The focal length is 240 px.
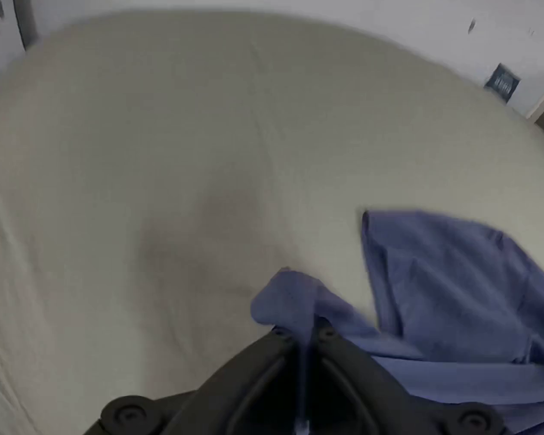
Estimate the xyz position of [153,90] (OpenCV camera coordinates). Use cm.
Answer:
(-16.5, -16.9, 27.9)

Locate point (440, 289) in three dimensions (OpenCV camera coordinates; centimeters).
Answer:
(14.4, 6.4, 17.2)

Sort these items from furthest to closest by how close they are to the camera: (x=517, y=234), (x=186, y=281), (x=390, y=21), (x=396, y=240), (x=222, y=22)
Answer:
(x=390, y=21) → (x=222, y=22) → (x=517, y=234) → (x=396, y=240) → (x=186, y=281)

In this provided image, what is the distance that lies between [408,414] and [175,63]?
0.446m

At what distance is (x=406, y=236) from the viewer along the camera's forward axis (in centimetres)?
20.8

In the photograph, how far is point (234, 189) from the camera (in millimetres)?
218

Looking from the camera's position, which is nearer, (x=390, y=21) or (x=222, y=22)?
(x=222, y=22)

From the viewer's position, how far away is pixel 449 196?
25.7 cm

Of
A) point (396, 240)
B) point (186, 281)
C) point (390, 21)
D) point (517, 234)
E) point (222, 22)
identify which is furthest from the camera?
point (390, 21)

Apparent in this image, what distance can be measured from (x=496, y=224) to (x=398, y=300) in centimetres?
24.0

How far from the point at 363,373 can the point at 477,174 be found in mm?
401

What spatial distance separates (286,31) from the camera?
1.525ft

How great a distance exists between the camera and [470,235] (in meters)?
0.209

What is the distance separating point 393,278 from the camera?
18.5 cm

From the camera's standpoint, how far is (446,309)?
0.537ft

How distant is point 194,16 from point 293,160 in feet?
1.840

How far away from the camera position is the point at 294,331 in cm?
9.8

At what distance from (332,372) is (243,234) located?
0.460ft

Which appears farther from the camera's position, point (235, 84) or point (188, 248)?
point (235, 84)

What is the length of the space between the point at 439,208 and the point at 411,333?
0.533ft

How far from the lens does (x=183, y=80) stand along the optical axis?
297 millimetres

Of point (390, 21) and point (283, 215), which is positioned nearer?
point (283, 215)

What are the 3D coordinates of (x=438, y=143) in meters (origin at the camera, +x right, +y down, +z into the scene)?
(0.260, -0.119, 0.314)
